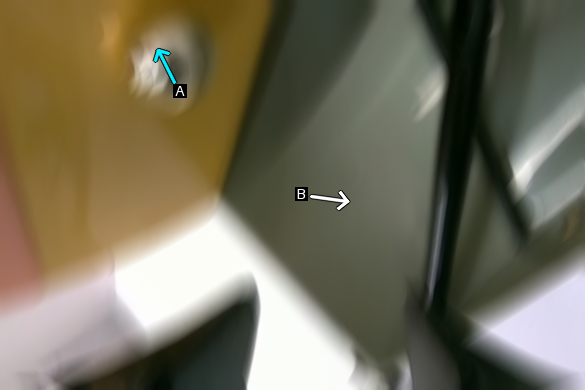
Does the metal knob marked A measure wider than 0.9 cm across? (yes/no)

yes

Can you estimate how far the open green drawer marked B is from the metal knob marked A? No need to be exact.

approximately 12 cm

